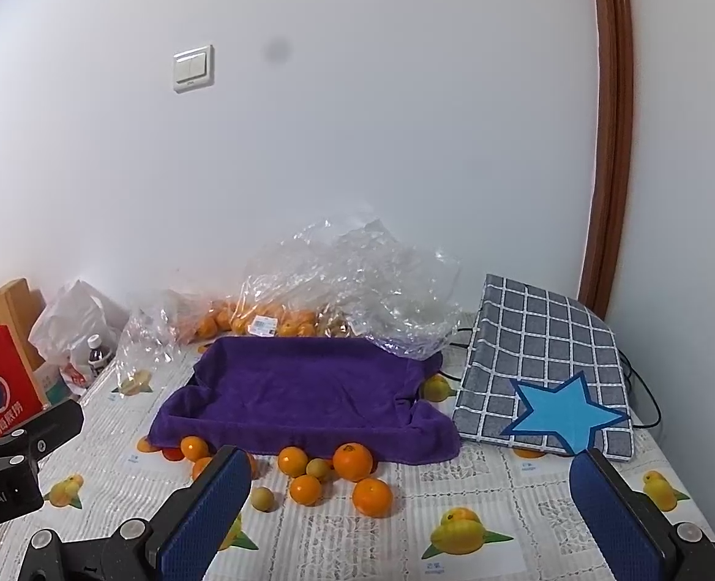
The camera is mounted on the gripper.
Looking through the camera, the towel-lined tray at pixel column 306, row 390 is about 52.1 centimetres away.
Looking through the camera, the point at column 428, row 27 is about 56.3 centimetres away.
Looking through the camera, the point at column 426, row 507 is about 33.0 centimetres away.
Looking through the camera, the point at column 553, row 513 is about 29.7 centimetres away.
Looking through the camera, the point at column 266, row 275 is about 70.5 centimetres away.
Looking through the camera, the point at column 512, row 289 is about 60.6 centimetres away.
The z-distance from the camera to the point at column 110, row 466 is 38.2 centimetres.
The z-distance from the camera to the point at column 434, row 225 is 70.3 centimetres.
